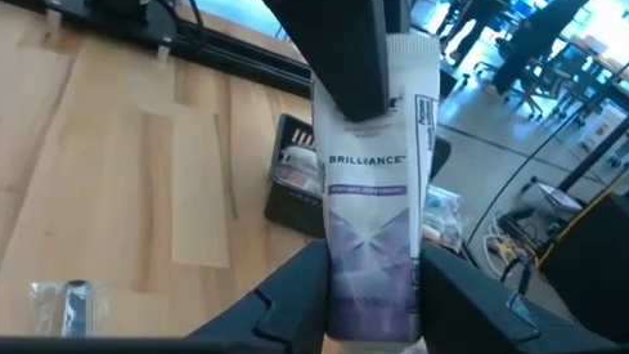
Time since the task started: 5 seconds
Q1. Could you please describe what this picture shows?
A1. A black gripper holds a white and purple toothpaste tube above a wooden table, with a black bin of items behind it and an office-like room in the background.

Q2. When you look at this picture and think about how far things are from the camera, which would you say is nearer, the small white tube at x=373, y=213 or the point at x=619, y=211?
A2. small white tube at x=373, y=213

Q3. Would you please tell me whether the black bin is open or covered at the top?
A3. Open at the top

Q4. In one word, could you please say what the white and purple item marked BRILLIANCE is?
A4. Toothpaste

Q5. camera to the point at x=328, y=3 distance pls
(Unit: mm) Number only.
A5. 104

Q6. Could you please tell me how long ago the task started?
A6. The task started 5 seconds ago.

